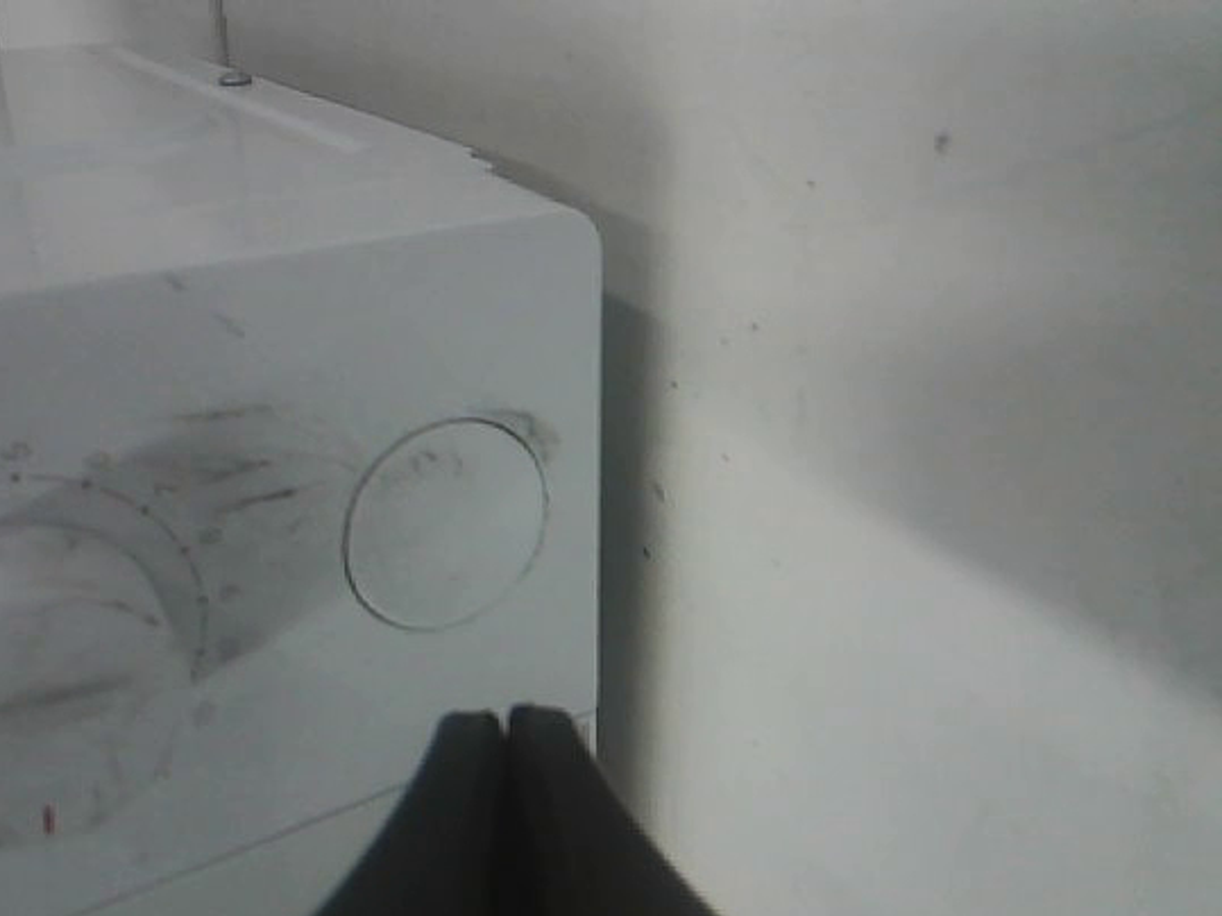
**Question:** Does a 2 in opening suffice to grasp the round button across its width? Answer yes or no.
**Answer:** Yes

